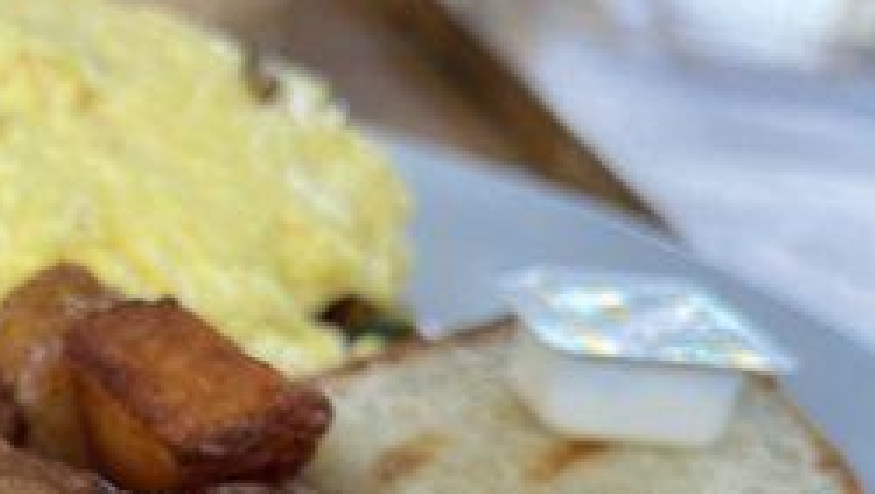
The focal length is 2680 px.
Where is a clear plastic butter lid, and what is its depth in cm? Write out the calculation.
Location: (638, 320)
Opposite edges: (498, 289), (792, 359)
Size in pixels = sqrt((792 - 498)**2 + (359 - 289)**2) = 302 px
True size ~ 4.4 cm
Depth = focal length * true size / size in pixels = 2680 * 4.4 / 302 = 39.0 cm
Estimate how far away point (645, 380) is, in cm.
37.9
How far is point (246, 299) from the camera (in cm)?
39.8
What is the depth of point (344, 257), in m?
0.413
